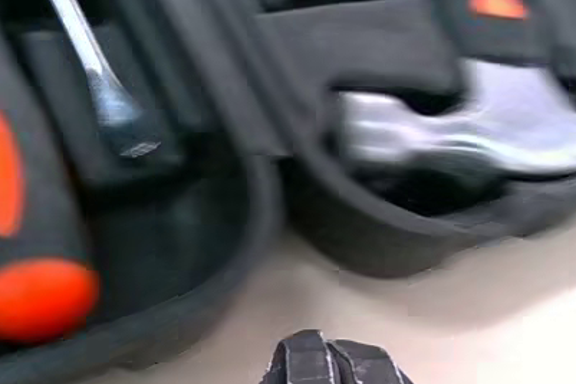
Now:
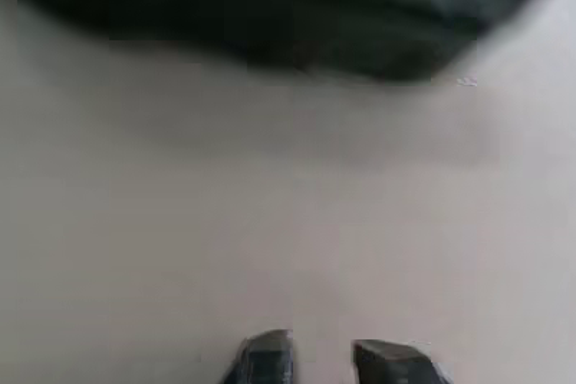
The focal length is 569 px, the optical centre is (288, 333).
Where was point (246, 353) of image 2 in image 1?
on the gripper
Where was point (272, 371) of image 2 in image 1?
on the gripper
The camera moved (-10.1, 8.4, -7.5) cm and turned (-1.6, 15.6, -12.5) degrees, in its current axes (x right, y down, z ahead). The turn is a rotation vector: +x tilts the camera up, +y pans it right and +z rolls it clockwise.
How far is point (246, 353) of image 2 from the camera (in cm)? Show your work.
Match in image 1: it moves with the camera, so can't triangulate
Depth by eye ≈ 9.3 cm
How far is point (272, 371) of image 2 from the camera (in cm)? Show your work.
Match in image 1: it moves with the camera, so can't triangulate
Depth by eye ≈ 8.3 cm
